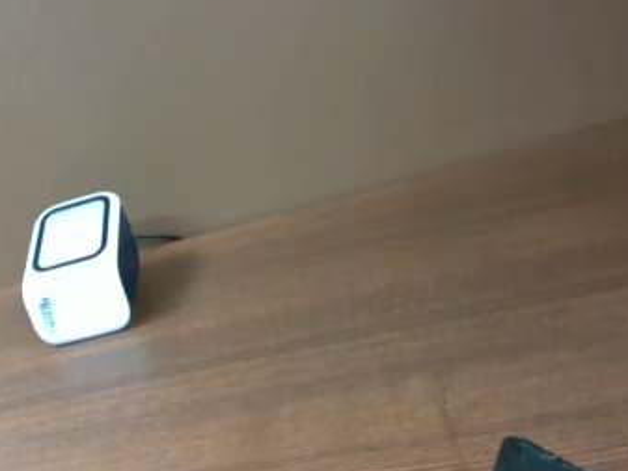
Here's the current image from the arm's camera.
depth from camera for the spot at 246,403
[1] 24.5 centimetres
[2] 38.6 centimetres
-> 2
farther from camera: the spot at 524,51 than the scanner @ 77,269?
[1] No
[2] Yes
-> 2
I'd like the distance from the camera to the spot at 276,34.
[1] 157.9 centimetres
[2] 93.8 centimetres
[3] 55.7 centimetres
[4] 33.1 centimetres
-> 3
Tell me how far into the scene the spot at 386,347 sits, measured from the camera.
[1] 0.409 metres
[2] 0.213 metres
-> 1
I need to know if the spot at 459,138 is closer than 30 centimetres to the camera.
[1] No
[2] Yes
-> 1
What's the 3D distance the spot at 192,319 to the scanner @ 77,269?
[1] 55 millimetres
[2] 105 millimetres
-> 2
